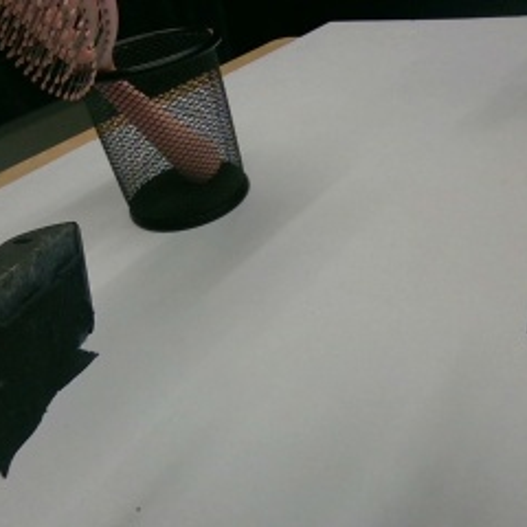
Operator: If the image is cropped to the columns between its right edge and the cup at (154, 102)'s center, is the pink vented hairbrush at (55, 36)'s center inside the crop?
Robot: no
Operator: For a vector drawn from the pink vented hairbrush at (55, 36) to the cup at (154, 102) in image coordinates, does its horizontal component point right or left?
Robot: right
